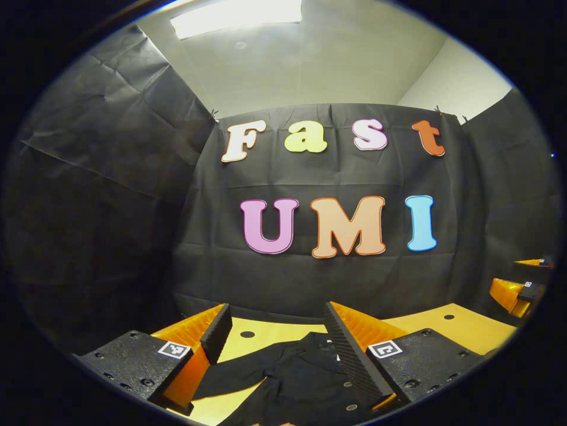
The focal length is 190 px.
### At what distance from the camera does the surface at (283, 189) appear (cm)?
Around 89.9 cm

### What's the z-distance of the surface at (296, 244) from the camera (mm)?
Around 824 mm

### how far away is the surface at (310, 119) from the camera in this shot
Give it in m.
Around 0.955 m

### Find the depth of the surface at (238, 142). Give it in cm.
Around 106.6 cm

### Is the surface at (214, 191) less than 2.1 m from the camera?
Yes

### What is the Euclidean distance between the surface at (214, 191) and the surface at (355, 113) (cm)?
Around 96.8 cm

